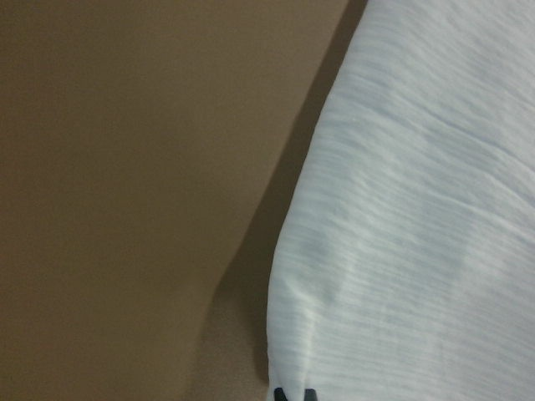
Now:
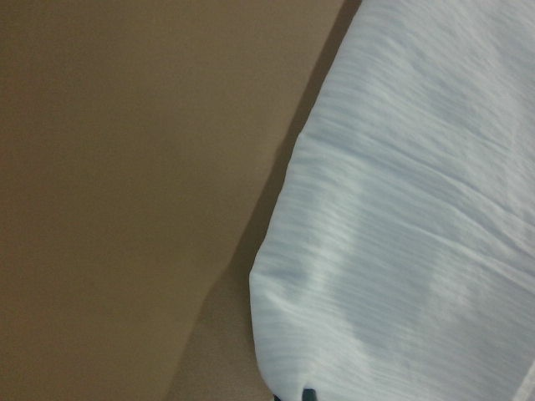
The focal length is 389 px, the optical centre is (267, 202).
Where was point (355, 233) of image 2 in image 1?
[386, 204]
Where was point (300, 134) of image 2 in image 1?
[328, 97]
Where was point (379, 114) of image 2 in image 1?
[412, 72]
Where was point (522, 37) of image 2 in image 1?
out of view
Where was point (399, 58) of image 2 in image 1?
[431, 11]
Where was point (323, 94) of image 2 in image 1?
[350, 51]
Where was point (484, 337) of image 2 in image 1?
[519, 314]
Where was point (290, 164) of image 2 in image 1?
[316, 130]
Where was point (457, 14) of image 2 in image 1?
out of view
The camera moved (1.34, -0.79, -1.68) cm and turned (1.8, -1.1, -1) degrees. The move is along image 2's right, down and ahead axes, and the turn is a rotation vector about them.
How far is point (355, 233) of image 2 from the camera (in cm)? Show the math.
Match in image 1: (386, 204)
Lens distortion: small
With the camera's turn undone = (386, 204) rotated by (-1.8, 1.1, 1) degrees = (394, 218)
Parallax in x = 394 − 355 = 39 px
Pixels from centre = 394 − 267 = 127 px
Depth = (focal length × move right − pixels from centre × move ahead) ÷ parallax = (389 × 1.34 − 127 × (-1.68)) ÷ 39 = (521.26 − (-213.36)) ÷ 39 = 734.62 ÷ 39 = 18.8 cm
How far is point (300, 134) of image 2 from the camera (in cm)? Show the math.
Match in image 1: (328, 97)
Lens distortion: small
With the camera's turn undone = (328, 97) rotated by (-1.8, 1.1, 1) degrees = (337, 111)
Parallax in x = 337 − 300 = 37 px
Pixels from centre = 337 − 267 = 70 px
Depth = (focal length × move right − pixels from centre × move ahead) ÷ parallax = (389 × 1.34 − 70 × (-1.68)) ÷ 37 = (521.26 − (-117.6)) ÷ 37 = 638.86 ÷ 37 = 17.3 cm
